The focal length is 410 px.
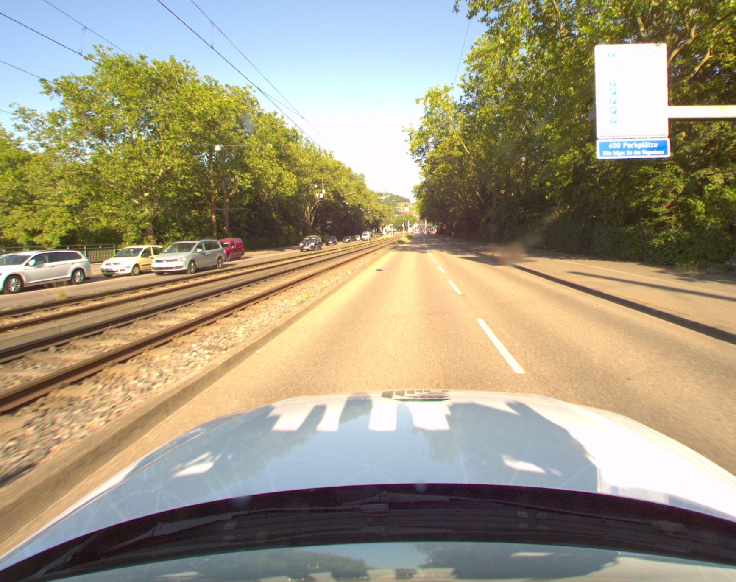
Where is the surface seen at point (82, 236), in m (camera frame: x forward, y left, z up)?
(34.54, 22.20, 4.47)

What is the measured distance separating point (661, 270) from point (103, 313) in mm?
14375

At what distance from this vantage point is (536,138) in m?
19.1

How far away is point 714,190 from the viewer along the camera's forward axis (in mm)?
12985

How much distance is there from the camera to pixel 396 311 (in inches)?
322

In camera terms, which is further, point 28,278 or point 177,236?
point 177,236

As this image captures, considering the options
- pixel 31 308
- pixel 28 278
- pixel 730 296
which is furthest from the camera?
pixel 28 278

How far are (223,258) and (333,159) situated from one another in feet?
186

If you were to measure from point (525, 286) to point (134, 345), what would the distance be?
932cm

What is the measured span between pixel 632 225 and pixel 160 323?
17589 mm

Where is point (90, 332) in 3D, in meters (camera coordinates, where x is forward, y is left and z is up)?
(7.04, 4.27, -0.59)

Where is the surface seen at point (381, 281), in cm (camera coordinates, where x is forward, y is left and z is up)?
(1331, -50, 34)

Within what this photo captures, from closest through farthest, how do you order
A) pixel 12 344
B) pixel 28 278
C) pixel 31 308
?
pixel 12 344
pixel 31 308
pixel 28 278

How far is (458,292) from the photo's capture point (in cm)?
1044

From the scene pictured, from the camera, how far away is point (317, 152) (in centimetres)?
7182

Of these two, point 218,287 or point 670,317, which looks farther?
point 218,287

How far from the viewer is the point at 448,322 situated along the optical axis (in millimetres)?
7041

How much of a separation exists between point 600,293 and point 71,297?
12.6 meters

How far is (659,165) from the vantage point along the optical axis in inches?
489

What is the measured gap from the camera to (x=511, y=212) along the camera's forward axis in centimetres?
3710

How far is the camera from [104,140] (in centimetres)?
3116

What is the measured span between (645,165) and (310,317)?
12258 mm
